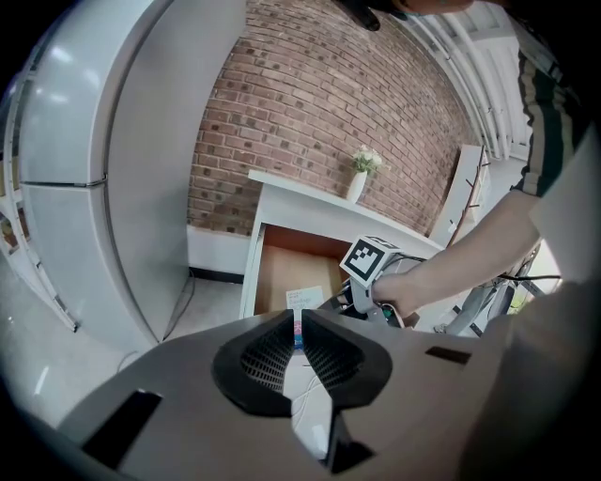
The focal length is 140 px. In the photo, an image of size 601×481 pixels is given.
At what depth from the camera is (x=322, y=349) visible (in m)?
0.08

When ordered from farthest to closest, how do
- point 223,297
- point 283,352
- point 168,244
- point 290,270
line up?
point 223,297 → point 168,244 → point 290,270 → point 283,352

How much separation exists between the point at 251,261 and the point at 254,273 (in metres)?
0.03

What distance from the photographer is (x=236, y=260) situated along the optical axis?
0.87 metres

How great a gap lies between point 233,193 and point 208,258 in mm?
440

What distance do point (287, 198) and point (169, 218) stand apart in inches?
21.80

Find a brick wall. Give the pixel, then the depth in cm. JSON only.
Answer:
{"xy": [329, 113], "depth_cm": 61.6}

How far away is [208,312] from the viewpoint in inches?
27.01

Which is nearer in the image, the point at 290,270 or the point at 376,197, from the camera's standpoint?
the point at 290,270

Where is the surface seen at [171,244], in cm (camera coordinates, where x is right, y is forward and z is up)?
(-58.0, 51.5, -1.1)

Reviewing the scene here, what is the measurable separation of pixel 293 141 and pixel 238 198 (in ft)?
1.42

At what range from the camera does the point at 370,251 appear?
0.644ft

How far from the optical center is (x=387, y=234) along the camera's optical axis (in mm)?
310

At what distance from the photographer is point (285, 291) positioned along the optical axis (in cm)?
35.6

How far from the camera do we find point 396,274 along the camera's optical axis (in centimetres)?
18.7

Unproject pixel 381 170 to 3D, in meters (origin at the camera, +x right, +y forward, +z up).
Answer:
(0.583, 0.855, 0.508)

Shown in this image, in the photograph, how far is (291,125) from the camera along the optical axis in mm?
614

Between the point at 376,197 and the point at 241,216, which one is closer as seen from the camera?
the point at 241,216
